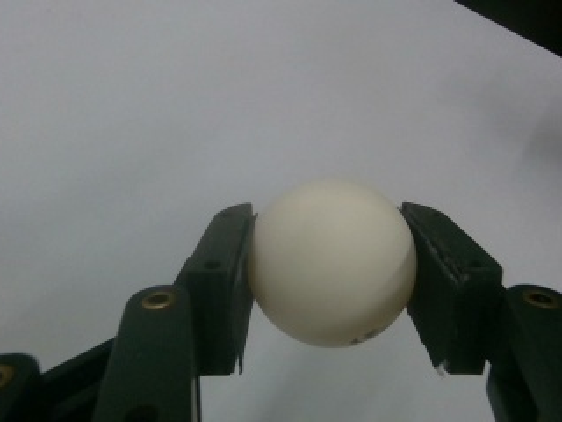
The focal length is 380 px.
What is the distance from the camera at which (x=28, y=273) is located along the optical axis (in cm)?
17.6

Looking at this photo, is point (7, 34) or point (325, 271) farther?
point (7, 34)

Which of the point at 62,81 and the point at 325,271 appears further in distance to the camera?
the point at 62,81

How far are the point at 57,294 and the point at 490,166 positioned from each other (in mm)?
295

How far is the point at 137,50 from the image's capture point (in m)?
0.285

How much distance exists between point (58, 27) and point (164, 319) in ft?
0.983

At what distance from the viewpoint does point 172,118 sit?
9.87 inches

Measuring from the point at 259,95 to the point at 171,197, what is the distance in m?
0.111

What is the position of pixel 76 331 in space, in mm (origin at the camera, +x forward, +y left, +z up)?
(165, 88, -52)

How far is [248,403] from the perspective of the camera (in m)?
0.162

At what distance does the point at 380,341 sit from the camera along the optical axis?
189 millimetres

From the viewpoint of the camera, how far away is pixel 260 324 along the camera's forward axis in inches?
7.19

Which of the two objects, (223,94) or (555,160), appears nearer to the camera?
(223,94)

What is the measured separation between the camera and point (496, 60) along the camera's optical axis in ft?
1.274

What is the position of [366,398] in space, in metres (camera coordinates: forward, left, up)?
(0.172, -0.039, -0.085)

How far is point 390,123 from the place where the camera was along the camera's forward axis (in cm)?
29.3

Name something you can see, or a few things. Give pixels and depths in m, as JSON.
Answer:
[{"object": "cream ball", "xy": [334, 262], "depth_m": 0.069}]

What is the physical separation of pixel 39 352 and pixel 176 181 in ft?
0.348
